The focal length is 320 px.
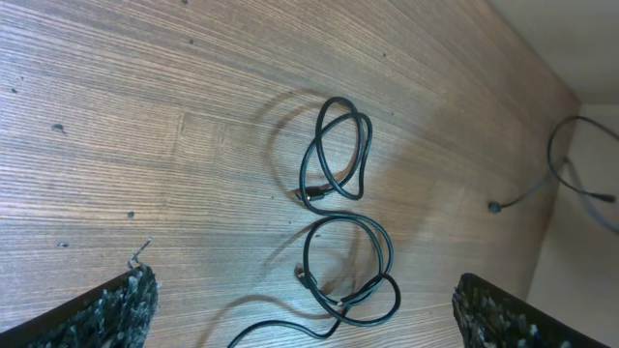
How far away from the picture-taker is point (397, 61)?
1.294ft

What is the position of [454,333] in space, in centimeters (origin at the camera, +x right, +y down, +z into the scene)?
(28.8, 31.8, 62.1)

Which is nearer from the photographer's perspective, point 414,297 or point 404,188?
point 404,188

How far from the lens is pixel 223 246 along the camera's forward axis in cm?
30.3

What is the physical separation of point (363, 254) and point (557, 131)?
0.65 meters

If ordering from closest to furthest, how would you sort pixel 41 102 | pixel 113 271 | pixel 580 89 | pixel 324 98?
pixel 41 102 → pixel 113 271 → pixel 324 98 → pixel 580 89

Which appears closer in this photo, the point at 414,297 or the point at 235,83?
the point at 235,83

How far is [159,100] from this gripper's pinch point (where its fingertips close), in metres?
0.22

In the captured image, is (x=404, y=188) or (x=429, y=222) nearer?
(x=404, y=188)

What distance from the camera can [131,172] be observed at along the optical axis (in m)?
0.25

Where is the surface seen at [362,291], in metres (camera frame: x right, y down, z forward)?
(0.070, 0.156, 0.418)

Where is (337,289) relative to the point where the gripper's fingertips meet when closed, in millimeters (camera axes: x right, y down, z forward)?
(36, 115, 310)

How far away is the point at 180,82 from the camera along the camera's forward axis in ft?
0.84

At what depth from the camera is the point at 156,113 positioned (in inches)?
9.82

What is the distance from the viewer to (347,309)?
1.378ft

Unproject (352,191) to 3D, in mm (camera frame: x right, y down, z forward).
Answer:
(52, 21, 389)

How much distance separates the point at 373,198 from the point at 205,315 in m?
0.24

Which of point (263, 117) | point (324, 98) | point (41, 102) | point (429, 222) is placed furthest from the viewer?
point (429, 222)

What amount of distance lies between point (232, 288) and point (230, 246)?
47 mm

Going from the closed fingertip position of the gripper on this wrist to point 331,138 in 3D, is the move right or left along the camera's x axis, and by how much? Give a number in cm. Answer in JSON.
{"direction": "right", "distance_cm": 2.5}

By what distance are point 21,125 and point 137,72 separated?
81 mm

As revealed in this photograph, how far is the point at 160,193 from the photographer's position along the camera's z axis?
0.26m

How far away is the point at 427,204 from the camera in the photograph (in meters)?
0.49

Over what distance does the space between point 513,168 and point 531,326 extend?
2.249 feet

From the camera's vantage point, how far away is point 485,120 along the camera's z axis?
0.54 meters

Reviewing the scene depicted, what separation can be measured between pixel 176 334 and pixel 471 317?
289 mm

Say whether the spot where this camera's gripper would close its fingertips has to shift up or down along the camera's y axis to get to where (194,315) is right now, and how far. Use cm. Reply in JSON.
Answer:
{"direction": "down", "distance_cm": 10.1}
